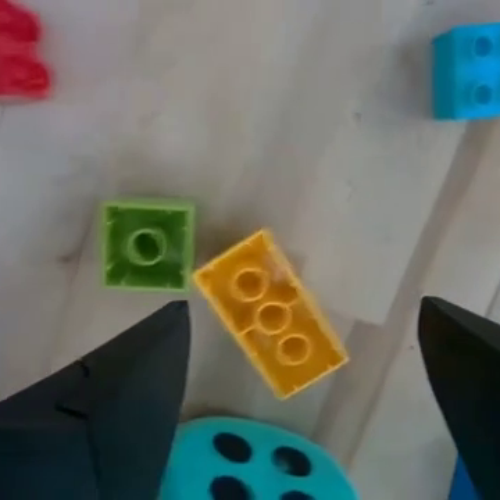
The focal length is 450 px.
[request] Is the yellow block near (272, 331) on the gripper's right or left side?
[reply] My answer: left.
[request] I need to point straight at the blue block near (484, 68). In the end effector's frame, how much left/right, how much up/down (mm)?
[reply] To line the gripper up with the blue block near (484, 68) in its own frame, it should move 64 mm to the right and 59 mm up.
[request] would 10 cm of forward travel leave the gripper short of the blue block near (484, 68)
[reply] No.
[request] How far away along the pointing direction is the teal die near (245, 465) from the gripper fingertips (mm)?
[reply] Roughly 34 mm.
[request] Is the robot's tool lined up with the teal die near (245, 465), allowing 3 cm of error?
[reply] No.
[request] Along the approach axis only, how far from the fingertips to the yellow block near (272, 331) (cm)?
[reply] Close to 5 cm.
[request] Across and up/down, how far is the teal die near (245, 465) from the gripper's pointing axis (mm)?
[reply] To line the gripper up with the teal die near (245, 465) in its own frame, it should move 20 mm to the left and 80 mm down.
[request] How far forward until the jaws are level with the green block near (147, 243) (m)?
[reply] Something like 0.05 m.
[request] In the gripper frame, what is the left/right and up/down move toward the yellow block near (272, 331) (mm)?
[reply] You'd move 10 mm to the left and 33 mm down.
